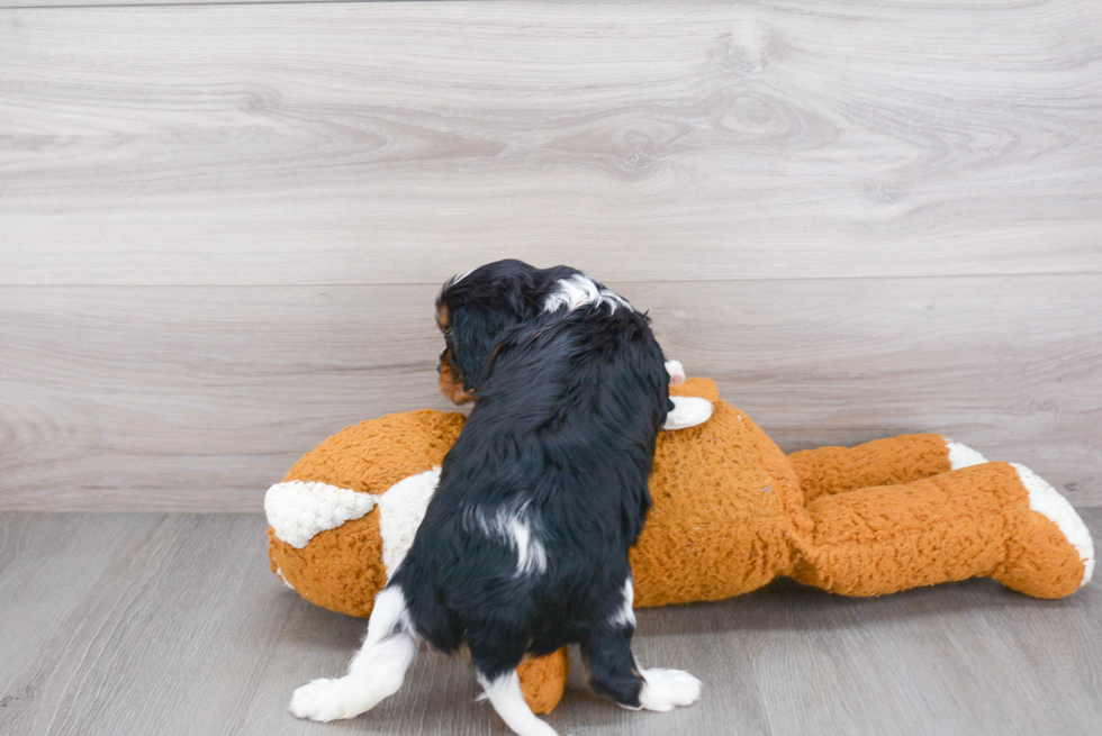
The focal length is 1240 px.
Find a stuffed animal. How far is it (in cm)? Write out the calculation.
Pixel: (703, 519)
Edges: (270, 514), (1080, 519)
Span in the image = √((1080 - 270)² + (519 - 514)²) = 810 px
Real span ≈ 56.0 cm
Depth = focal length × real span / span in the image = 1240 × 56.0 / 810 = 85.7 cm
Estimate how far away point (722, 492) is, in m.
0.843
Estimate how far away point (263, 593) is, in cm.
93.8
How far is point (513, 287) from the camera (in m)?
0.829
